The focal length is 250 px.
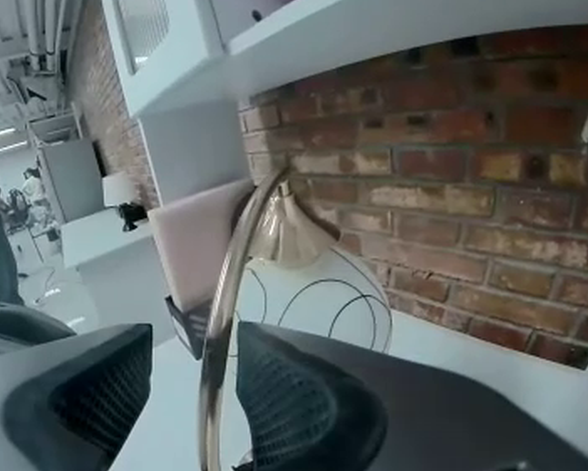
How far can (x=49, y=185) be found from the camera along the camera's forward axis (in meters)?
1.553

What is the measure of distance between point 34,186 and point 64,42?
212.7cm

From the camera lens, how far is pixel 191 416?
1.284ft

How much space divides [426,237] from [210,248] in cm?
40.8

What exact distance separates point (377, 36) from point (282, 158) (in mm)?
415

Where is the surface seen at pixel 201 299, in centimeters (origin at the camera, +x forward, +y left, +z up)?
(48.4, 17.7, -13.3)

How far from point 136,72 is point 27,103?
3.687 m

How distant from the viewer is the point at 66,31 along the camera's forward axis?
1208mm

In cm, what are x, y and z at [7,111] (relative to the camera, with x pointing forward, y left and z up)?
(174.7, 391.8, 172.5)

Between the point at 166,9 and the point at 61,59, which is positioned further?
the point at 61,59

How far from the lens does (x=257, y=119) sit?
0.607m

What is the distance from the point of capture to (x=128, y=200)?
1235 mm

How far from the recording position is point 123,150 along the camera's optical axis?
4.565 feet

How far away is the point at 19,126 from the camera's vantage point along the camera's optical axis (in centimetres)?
196.5

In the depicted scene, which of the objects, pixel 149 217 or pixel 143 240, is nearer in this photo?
pixel 149 217

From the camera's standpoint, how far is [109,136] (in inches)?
59.20

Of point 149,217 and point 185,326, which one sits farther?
point 185,326

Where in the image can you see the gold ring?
[213,344]
